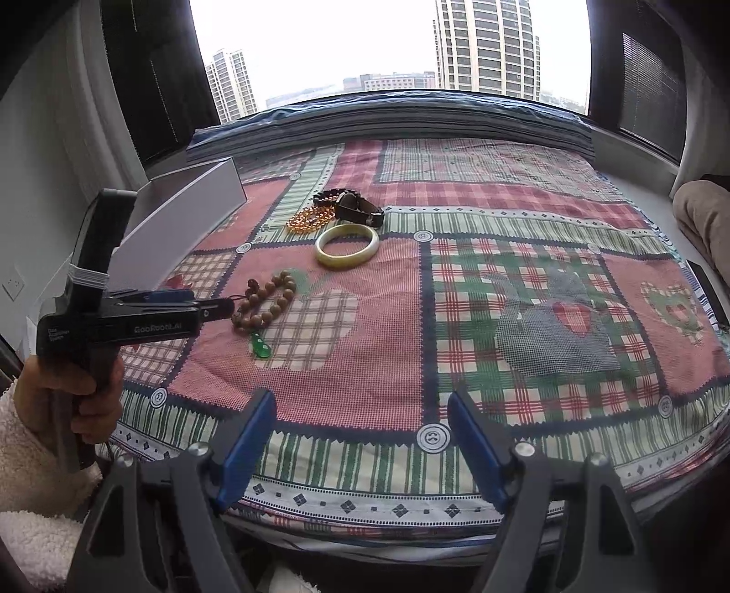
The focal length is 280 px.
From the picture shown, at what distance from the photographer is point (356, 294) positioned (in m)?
0.276

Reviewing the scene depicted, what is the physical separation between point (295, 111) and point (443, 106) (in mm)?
384

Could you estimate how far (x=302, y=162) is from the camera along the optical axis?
563 millimetres

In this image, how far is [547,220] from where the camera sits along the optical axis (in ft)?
1.060

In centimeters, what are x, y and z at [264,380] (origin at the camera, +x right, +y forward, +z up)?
(-8.3, 22.6, -5.6)

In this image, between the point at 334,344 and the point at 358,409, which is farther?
the point at 334,344

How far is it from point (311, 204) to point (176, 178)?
35.9 centimetres

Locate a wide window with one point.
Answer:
(365, 45)

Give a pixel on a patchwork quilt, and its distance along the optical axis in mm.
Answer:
(502, 283), 261 mm

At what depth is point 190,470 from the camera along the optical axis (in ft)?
0.198

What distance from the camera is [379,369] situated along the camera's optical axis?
221 millimetres

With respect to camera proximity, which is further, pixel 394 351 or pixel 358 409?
pixel 394 351

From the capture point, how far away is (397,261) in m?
0.299

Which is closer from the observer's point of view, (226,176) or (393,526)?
(393,526)

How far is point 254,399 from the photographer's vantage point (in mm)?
102

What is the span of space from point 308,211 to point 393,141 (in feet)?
1.161

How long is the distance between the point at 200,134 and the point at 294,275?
774mm

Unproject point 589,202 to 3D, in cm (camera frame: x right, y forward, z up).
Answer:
(41.7, 35.2, 20.7)

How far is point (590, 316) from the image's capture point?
21.4 centimetres
